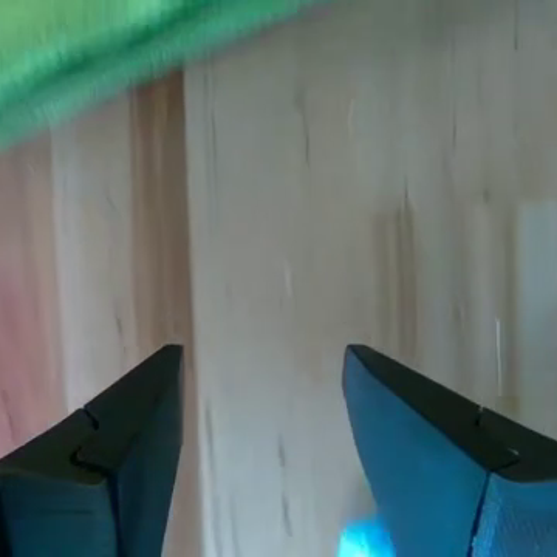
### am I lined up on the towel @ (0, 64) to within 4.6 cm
no

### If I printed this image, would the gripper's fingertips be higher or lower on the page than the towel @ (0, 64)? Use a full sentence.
The gripper's fingertips are lower in the image.

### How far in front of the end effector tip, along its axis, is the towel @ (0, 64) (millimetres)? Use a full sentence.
Projected onto the approach axis, the distance from the fingertips to the towel @ (0, 64) comes to 38 mm.

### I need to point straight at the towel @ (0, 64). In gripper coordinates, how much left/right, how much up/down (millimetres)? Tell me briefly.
Move 67 mm left and 64 mm up.

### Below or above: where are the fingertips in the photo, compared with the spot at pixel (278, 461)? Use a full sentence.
The fingertips appear above the spot at pixel (278, 461) in the photo.

